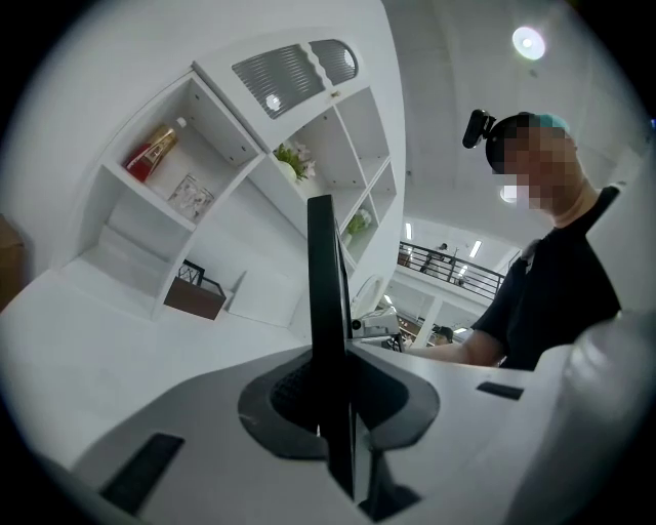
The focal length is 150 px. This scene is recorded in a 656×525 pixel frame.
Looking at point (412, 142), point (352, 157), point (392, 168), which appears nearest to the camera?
point (352, 157)

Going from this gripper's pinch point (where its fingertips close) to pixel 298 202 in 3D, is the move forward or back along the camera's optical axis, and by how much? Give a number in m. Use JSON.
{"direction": "forward", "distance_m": 0.386}

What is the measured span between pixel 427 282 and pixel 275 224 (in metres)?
4.215

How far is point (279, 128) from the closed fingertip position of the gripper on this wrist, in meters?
0.471

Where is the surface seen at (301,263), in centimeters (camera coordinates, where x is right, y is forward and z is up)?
(-16.9, 89.2, 1.8)

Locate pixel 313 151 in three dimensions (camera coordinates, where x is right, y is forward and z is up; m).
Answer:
(-0.084, 0.638, 0.549)

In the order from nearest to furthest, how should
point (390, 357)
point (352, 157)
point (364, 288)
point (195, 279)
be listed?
point (390, 357)
point (195, 279)
point (352, 157)
point (364, 288)

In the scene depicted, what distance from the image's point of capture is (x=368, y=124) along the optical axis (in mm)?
637

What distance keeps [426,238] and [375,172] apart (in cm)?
516.0

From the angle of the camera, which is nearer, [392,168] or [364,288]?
[392,168]

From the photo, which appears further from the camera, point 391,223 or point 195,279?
point 391,223

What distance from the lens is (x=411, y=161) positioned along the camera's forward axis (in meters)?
4.114

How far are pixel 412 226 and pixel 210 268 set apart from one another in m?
5.698

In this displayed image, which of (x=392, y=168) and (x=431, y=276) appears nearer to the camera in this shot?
(x=392, y=168)

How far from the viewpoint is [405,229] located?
5.166 meters

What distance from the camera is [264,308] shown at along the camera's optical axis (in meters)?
0.744

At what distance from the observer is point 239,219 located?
552mm

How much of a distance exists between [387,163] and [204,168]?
2.907ft

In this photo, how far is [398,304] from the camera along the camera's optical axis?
5389 millimetres

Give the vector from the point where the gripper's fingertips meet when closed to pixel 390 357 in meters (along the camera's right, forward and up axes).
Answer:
(0.027, -0.030, 0.000)

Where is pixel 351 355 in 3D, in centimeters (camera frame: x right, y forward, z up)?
(1.3, 9.4, -6.0)

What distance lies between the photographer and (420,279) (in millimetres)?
3857

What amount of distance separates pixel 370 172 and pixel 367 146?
0.208 m

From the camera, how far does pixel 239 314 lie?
62.6 cm

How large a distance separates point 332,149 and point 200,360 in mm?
853

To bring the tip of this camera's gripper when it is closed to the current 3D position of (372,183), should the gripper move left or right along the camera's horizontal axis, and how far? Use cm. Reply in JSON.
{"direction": "right", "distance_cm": 20.6}

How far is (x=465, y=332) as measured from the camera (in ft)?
12.347
